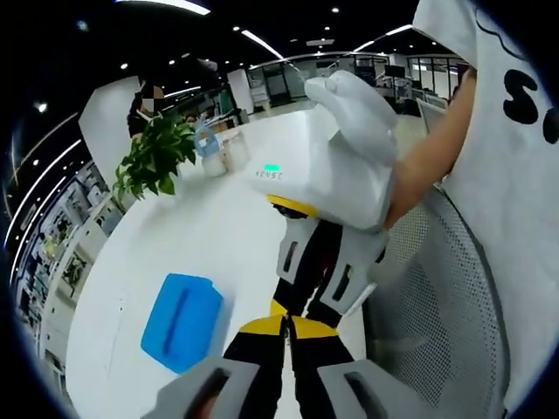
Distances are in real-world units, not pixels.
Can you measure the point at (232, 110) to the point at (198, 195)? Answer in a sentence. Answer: The vector from the point at (232, 110) to the point at (198, 195) has a length of 58.3 inches.
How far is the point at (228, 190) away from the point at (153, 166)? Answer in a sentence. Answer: Going straight from the point at (228, 190) to the point at (153, 166) covers 10.5 inches.
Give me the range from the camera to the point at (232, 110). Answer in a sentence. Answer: The point at (232, 110) sits 62.4 inches from the camera.
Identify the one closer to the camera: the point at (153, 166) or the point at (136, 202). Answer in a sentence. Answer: Of the point at (153, 166) and the point at (136, 202), nearest the camera position is the point at (153, 166).
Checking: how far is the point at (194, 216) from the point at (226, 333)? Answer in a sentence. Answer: Measured point to point, the point at (194, 216) and the point at (226, 333) are 15.0 inches apart.
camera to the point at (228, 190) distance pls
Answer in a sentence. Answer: The camera is separated from the point at (228, 190) by 22.6 inches.
